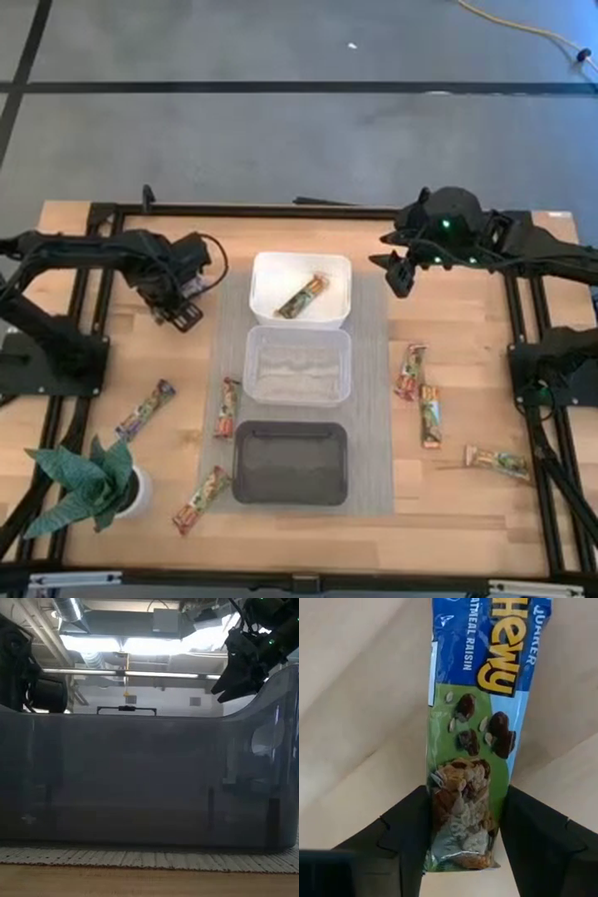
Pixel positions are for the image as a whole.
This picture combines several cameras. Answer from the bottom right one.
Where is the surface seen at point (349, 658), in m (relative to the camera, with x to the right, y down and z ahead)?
(-0.037, -0.033, 0.097)

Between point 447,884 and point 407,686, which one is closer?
point 407,686

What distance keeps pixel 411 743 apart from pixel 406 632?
0.041 metres

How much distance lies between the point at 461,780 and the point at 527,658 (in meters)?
0.041

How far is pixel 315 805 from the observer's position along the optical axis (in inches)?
4.53

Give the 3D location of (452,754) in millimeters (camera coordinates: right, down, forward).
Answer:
(1, 2, 85)

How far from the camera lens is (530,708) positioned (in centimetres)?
10.1

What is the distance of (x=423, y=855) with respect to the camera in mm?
90

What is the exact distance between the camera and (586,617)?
3.58 inches

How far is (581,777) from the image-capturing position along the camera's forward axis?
10.8 cm

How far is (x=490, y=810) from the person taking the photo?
0.089 m

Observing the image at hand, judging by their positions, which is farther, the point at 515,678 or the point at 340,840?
the point at 340,840

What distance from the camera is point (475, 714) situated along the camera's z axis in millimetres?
83

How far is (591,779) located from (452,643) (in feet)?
0.246

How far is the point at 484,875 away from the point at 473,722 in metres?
0.077

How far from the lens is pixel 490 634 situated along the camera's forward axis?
7.7 cm

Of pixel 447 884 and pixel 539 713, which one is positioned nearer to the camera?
pixel 539 713

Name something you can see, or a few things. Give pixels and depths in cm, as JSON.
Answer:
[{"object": "blue-and-green granola bar", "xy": [481, 707], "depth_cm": 8.2}]
